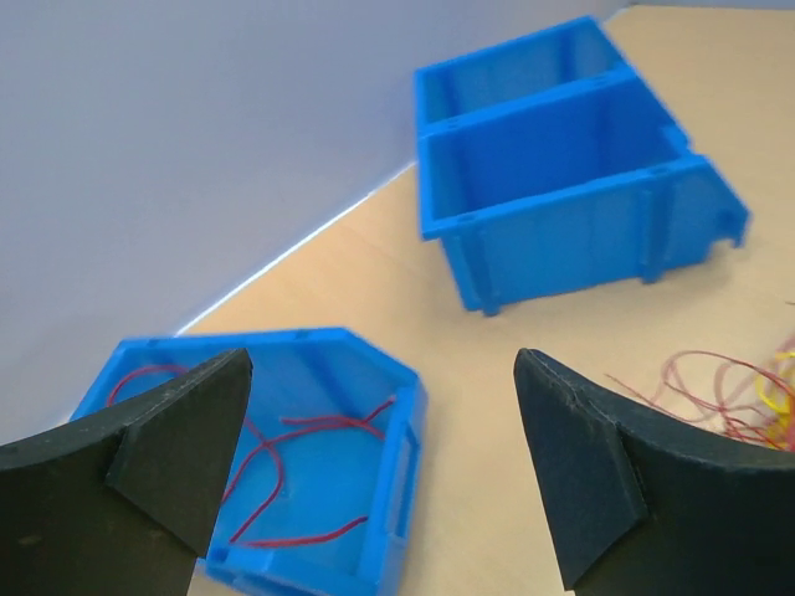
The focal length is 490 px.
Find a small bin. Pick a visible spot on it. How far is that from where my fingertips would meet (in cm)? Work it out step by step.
Where the fingertips would meet: at (381, 358), depth ≈ 14.9 cm
Small bin: at (569, 52), depth ≈ 54.2 cm
Forward = object depth − fingertip depth = 54.2 − 14.9 = 39.3 cm
Right of the fingertips ≈ 19.5 cm
Down from the fingertips ≈ -30.0 cm
Straight-line distance = √(forward² + right² + down²) = √(39.3² + 19.5² + (-30.0)²) = 53.1 cm
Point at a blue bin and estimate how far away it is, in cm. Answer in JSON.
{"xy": [603, 201], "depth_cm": 35.0}
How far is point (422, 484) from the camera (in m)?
0.353
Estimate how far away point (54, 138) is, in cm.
41.4
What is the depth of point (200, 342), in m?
0.364
